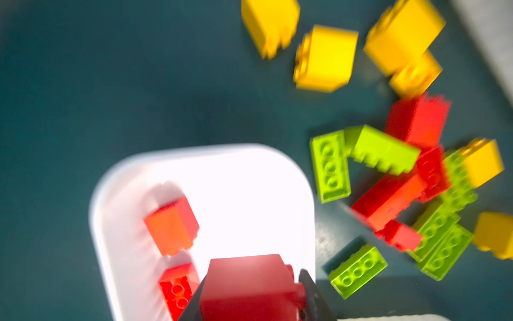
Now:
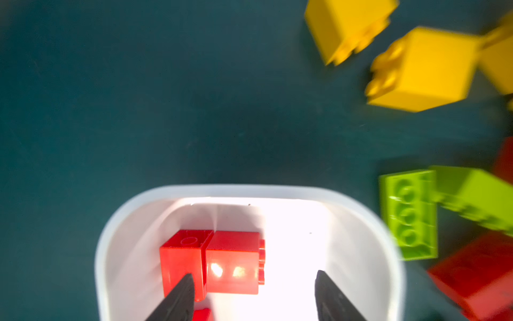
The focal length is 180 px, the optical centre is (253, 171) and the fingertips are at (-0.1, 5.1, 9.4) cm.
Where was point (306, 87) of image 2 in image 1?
[250, 77]
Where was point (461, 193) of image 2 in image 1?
[358, 143]
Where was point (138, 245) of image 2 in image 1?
[124, 213]
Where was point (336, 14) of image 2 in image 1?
[259, 18]
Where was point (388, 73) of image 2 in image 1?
[302, 62]
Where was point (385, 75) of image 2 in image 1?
[301, 63]
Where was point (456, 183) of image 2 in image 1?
[356, 137]
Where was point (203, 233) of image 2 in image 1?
[175, 200]
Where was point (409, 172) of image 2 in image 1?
[327, 134]
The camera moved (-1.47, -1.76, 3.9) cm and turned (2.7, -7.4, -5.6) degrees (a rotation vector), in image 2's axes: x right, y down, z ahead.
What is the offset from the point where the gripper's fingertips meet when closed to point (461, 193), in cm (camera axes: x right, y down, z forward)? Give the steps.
In image 1: (358, 143)
Lens distortion: small
With the camera's turn undone = (358, 143) rotated by (-2.7, 7.4, 5.6) degrees = (393, 162)
Disparity in x = 393 - 461 = -68 px
Pixels from centre = 393 - 253 = 140 px
Depth = (focal length * move right - pixels from centre * move ahead) / disparity = (180 * (-1.47) - 140 * 3.9) / (-68) = (-264.6 - 546) / (-68) = -810.6 / (-68) = 11.9 cm
Right of the camera: about 13.8 cm
Down from the camera: about 1.3 cm
From the fingertips = (right, down, depth) - fingertips = (13.8, 1.3, 11.9) - (-0.1, 5.1, 9.4) = (13.9, -3.8, 2.5) cm
Would closing now pinch that exact spot? no
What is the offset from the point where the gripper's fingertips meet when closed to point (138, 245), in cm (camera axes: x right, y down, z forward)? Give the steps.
In image 1: (124, 213)
Lens distortion: small
With the camera's turn undone = (124, 213) rotated by (-2.7, 7.4, 5.6) degrees = (152, 207)
Disparity in y = 207 - 245 = -38 px
Pixels from centre = 207 - 171 = 36 px
Depth = (focal length * move down - pixels from centre * move ahead) / disparity = (180 * (-1.76) - 36 * 3.9) / (-38) = (-316.8 - 140.4) / (-38) = -457.2 / (-38) = 12.0 cm
Right of the camera: about -7.7 cm
Down from the camera: about 4.5 cm
From the fingertips = (right, down, depth) - fingertips = (-7.7, 4.5, 12.0) - (-0.1, 5.1, 9.4) = (-7.6, -0.6, 2.6) cm
Would closing now pinch that exact spot? no
